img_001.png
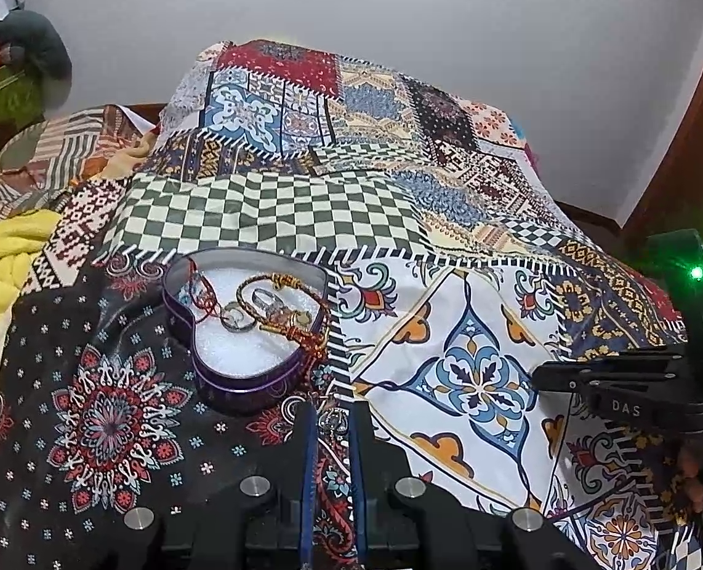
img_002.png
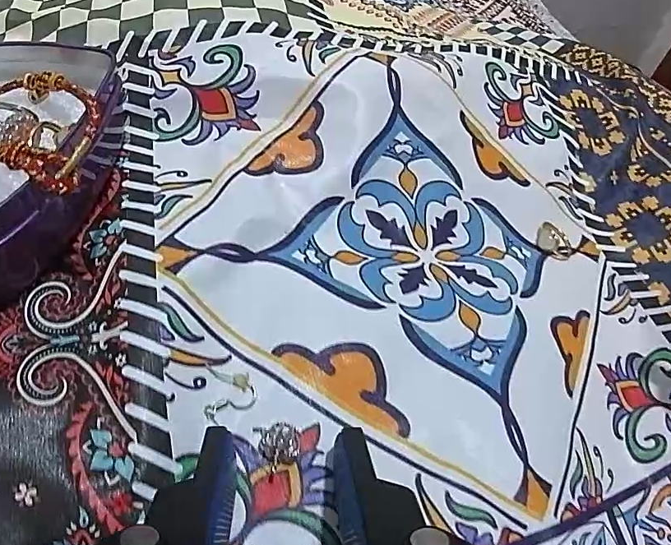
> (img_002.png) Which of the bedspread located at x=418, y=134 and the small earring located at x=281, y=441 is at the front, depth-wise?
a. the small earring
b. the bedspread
a. the small earring
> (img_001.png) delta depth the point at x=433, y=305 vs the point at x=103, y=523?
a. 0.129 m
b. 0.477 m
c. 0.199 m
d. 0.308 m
a. 0.129 m
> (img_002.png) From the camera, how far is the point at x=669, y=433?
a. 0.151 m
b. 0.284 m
a. 0.151 m
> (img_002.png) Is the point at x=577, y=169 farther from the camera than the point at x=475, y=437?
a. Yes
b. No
a. Yes
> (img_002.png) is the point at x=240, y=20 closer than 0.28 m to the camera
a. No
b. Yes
b. Yes
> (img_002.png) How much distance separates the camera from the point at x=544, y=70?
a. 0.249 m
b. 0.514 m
a. 0.249 m
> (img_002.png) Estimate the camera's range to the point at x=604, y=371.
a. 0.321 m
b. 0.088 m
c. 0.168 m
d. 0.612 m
c. 0.168 m
